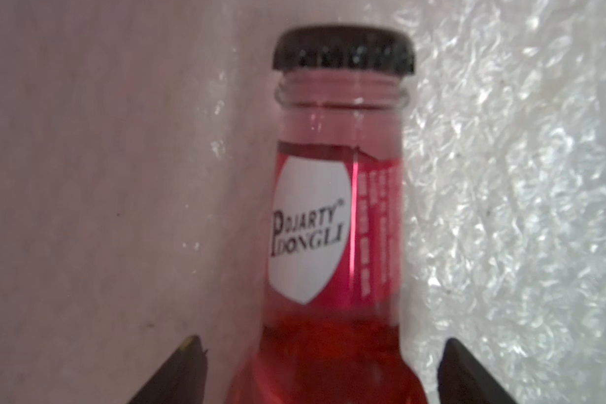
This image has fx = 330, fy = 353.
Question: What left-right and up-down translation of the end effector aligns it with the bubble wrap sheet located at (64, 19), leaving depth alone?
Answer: 0.070 meters to the left, 0.082 meters up

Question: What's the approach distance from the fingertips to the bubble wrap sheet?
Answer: 0.037 meters

